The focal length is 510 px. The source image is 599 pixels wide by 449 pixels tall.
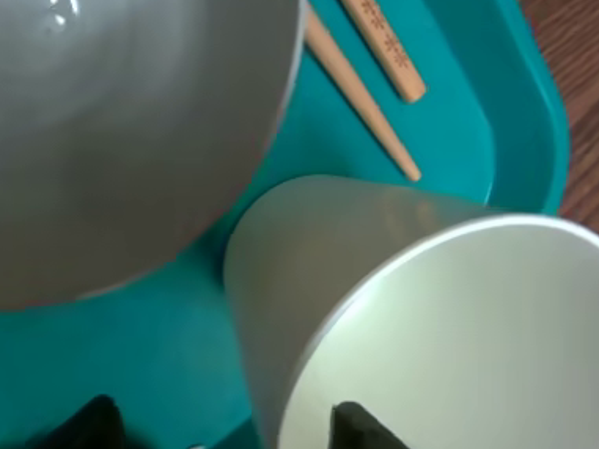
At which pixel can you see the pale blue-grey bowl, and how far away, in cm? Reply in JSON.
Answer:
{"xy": [38, 115], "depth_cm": 12.8}

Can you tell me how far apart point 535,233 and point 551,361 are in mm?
37

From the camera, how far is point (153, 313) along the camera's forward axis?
0.525 ft

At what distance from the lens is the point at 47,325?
0.150m

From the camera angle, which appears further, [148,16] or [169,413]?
[169,413]

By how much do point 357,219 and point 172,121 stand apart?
0.063 m

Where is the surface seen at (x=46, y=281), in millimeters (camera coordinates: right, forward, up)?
(-58, 110, -13)

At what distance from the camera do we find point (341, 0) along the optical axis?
14.9cm

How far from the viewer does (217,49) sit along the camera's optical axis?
0.125m

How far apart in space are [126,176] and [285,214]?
0.145 ft

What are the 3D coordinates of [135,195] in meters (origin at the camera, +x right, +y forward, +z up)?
(-0.043, 0.130, 0.008)

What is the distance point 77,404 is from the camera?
0.529 ft

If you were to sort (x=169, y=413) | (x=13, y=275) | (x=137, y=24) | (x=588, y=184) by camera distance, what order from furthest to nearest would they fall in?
1. (x=588, y=184)
2. (x=169, y=413)
3. (x=137, y=24)
4. (x=13, y=275)

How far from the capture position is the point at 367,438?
77 millimetres

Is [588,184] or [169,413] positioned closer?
[169,413]

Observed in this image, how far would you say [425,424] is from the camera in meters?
0.131

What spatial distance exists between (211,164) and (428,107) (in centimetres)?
8.1

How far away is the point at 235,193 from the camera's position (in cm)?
11.2

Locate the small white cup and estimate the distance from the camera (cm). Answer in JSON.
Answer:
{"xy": [461, 366], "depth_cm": 13.2}
